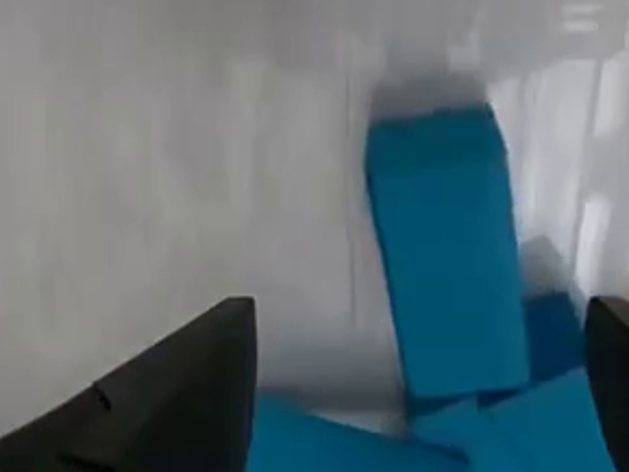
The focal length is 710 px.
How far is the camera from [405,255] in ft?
0.505

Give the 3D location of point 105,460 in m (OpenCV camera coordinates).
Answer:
(-0.018, 0.019, 0.063)

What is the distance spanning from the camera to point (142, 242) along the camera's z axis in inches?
7.53

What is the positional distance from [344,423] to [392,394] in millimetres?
18

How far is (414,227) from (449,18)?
0.048 meters

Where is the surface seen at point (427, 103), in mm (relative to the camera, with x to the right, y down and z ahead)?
(27, -32, 165)

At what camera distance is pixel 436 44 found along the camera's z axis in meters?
0.159

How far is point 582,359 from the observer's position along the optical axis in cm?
16.3

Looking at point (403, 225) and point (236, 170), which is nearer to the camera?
point (403, 225)

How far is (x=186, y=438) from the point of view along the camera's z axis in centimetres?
8.2

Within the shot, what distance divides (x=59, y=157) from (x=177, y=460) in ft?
0.400

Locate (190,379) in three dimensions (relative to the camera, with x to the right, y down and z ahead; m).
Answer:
(-0.014, 0.016, 0.082)

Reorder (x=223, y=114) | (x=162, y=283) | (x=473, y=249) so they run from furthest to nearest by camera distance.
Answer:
(x=162, y=283) > (x=223, y=114) > (x=473, y=249)

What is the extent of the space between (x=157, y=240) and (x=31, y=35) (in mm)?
59

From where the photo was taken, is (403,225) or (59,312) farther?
(59,312)

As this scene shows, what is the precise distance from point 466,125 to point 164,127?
7.4 cm

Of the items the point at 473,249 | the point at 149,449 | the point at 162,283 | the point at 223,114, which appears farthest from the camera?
the point at 162,283

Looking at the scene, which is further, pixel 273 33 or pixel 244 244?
pixel 244 244

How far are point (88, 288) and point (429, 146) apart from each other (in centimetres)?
10.6

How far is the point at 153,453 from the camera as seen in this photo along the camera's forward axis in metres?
0.072

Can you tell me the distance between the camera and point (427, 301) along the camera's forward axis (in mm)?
158

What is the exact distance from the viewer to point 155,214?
0.613ft

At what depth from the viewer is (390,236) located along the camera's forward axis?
153 mm
